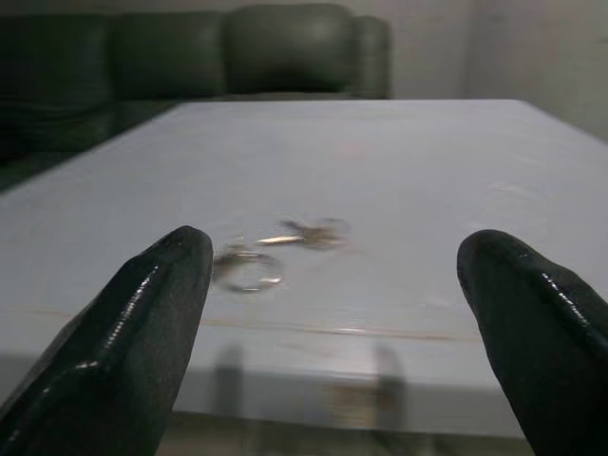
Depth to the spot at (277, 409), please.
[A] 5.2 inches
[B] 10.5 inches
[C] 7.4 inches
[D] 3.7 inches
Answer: C
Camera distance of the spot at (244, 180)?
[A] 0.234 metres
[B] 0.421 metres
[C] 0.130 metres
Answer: B
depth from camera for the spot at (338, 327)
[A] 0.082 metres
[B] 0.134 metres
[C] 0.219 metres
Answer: C
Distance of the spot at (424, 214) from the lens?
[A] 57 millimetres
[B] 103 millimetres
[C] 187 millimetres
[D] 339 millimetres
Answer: D
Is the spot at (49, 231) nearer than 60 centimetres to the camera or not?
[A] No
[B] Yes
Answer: B
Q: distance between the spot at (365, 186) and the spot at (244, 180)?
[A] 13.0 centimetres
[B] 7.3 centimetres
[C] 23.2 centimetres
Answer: A
